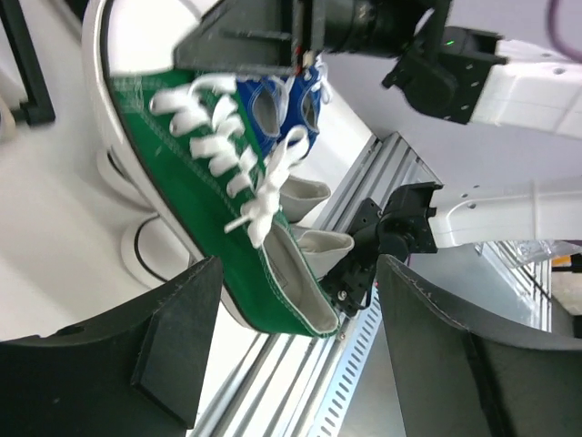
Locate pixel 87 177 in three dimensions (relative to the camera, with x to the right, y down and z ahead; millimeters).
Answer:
(-210, -42, 357)

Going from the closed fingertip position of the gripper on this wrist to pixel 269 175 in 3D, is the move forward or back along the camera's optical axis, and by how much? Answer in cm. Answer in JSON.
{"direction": "forward", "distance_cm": 5.1}

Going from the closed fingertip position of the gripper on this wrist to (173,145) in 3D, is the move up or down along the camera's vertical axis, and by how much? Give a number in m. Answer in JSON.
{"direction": "up", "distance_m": 0.063}

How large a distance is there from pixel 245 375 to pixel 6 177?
0.300 metres

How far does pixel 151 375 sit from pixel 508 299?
33.06 inches

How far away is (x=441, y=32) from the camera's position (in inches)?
10.57

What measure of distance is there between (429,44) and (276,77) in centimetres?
22.5

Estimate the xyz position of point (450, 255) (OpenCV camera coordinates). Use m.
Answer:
(0.298, 0.070, 0.681)

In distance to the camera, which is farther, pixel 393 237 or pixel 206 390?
pixel 393 237

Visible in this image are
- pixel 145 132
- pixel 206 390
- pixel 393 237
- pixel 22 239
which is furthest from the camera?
pixel 393 237

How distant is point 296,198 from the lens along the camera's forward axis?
0.422 m

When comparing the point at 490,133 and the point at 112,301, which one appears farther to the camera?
the point at 490,133

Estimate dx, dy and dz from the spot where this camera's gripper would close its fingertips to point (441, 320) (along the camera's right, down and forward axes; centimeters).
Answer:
(3.3, 0.4, -6.8)

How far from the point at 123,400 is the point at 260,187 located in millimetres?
141

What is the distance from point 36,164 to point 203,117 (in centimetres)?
22.8

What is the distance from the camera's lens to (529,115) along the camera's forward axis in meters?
0.286

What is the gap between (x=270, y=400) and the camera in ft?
1.273

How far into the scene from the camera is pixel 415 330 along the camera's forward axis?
99 mm

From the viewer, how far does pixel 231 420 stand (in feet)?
1.176

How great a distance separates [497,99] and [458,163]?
1.556ft

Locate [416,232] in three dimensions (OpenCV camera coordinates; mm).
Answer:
(142, 16, 420)

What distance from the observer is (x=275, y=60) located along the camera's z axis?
251 mm

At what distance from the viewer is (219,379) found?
0.367 m

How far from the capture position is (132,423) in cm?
7.5

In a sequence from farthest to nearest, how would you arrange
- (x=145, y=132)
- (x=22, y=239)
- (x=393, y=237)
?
(x=393, y=237), (x=22, y=239), (x=145, y=132)

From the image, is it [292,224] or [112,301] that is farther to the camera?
[292,224]

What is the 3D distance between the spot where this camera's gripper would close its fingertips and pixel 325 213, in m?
0.391
